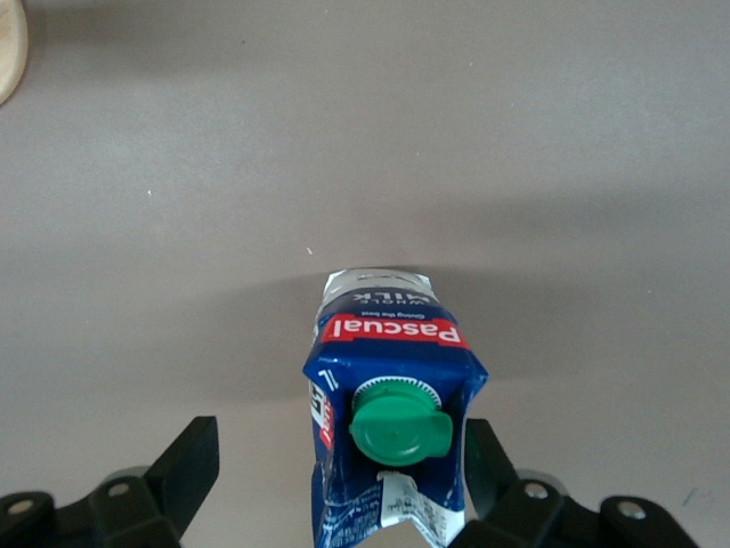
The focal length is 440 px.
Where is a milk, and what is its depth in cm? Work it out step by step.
Location: (388, 424)
Edge pixels: (310, 408), (465, 408)
Apparent size = 465 - 310 = 155 px
Physical size ≈ 5.8 cm
Depth = focal length · physical size / apparent size = 440 · 5.8 / 155 = 16.5 cm
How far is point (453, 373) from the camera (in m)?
0.157
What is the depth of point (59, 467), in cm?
36.8
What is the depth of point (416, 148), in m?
0.319
